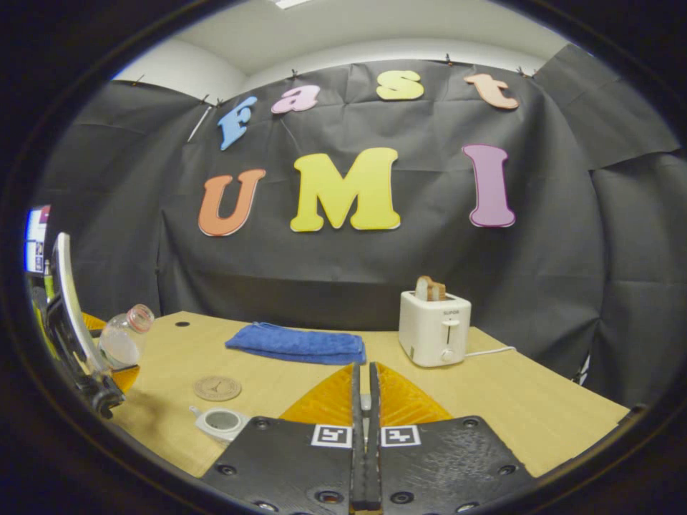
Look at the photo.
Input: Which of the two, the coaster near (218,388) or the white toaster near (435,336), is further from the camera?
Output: the white toaster
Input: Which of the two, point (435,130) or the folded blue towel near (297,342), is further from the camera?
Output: point (435,130)
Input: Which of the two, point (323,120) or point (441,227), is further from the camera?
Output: point (323,120)
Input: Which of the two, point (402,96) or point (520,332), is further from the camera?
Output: point (402,96)
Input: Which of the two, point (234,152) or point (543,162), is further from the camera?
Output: point (234,152)
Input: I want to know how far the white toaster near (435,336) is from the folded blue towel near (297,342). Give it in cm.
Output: 33.7 centimetres
